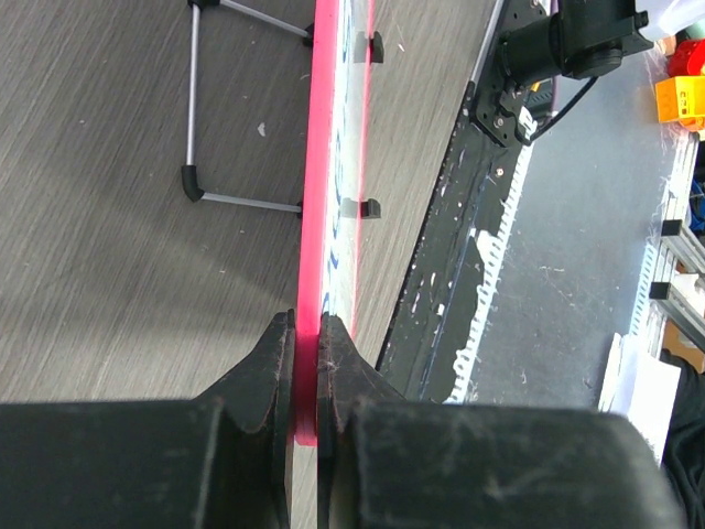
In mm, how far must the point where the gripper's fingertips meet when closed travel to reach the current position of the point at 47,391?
223

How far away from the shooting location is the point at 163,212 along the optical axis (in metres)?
0.322

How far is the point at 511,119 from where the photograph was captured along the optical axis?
0.569m

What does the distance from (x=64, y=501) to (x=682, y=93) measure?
0.997 meters

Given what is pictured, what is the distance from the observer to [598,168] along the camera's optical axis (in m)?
0.707

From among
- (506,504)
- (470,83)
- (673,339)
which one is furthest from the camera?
(673,339)

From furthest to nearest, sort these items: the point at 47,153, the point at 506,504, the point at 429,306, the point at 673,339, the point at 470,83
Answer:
the point at 673,339 → the point at 470,83 → the point at 429,306 → the point at 47,153 → the point at 506,504

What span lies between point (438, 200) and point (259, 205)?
0.209m

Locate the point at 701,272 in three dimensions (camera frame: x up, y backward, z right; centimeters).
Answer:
(-1.5, -91.0, 62.6)

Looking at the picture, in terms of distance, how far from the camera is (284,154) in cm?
38.4

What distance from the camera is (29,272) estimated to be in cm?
27.1

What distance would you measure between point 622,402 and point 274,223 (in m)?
0.597

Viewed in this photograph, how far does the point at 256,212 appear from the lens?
367 mm

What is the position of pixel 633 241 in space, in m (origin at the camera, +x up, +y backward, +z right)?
(0.035, -0.775, 0.434)

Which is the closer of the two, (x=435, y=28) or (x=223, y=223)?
(x=223, y=223)

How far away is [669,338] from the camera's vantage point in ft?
2.846

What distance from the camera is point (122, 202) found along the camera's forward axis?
305 mm

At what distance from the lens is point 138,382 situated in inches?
12.21

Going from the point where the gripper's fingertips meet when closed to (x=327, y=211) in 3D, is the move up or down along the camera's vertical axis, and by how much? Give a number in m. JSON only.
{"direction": "up", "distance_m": 0.033}

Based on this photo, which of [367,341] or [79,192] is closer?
[79,192]

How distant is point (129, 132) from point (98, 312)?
122 mm

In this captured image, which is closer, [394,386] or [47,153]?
[47,153]

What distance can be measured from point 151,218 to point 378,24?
0.285m

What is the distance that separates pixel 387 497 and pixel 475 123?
1.796 feet

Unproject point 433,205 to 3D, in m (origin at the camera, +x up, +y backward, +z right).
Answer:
(0.060, -0.495, 0.081)

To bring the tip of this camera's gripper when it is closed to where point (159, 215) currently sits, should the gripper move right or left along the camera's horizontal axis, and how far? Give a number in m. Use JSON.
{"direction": "left", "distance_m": 0.119}

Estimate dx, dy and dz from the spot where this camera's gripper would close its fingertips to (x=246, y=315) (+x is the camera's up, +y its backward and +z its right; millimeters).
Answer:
(-21, -213, -67)
